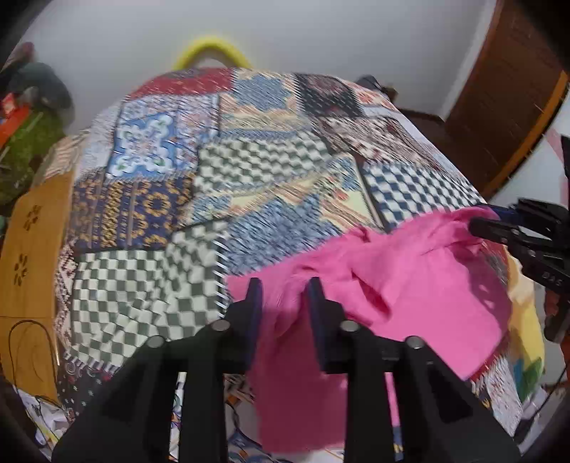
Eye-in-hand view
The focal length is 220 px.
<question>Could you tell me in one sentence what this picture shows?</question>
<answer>Black robot grippers are working with a bright pink cloth on a bed covered with a colourful patchwork bedspread.</answer>
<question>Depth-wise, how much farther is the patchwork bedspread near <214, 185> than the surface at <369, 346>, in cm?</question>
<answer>22.6 centimeters</answer>
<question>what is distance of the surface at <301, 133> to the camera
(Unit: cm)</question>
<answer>34.0 centimeters</answer>
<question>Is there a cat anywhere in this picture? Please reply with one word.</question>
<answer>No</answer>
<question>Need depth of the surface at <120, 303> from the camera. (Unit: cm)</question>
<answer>21.3 centimeters</answer>
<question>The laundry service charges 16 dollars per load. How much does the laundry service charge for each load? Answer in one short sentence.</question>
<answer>It charges 16 dollars per load.</answer>
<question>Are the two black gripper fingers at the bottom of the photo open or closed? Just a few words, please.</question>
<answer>Slightly open</answer>
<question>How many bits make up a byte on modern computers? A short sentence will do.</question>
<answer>A byte is made up of eight bits.</answer>
